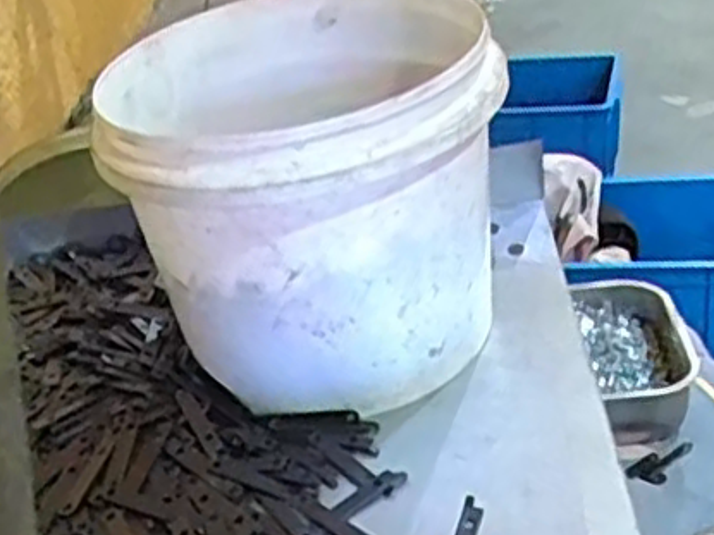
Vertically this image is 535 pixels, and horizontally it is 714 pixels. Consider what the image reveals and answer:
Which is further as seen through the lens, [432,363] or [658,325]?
[658,325]

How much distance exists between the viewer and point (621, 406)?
31.62 inches

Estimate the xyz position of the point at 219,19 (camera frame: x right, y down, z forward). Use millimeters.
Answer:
(-74, -132, 556)

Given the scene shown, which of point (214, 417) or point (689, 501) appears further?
point (689, 501)

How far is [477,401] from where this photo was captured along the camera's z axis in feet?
1.613

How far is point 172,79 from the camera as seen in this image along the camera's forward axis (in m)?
0.549

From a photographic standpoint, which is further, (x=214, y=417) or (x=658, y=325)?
(x=658, y=325)

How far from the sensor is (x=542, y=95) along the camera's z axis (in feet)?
7.554

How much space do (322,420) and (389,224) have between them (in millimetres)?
106

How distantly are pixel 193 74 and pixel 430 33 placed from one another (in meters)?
0.129

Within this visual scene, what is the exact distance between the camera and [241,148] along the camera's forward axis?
412 millimetres

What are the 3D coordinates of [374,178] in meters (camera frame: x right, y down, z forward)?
(0.007, -0.036, 0.415)

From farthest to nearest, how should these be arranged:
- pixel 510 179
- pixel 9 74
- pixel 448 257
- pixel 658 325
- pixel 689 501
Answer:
1. pixel 9 74
2. pixel 658 325
3. pixel 689 501
4. pixel 510 179
5. pixel 448 257

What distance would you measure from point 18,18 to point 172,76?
239.3cm

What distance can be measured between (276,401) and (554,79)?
1.896 m

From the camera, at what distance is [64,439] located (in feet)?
1.613

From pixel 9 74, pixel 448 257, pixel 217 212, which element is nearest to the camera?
pixel 217 212

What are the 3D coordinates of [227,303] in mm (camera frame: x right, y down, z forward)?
(-58, 16, 465)

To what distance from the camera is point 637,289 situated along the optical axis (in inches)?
36.32

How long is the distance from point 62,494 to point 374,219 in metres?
0.186

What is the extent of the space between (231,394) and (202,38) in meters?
0.192

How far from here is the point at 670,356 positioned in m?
0.893

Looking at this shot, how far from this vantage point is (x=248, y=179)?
0.413 metres
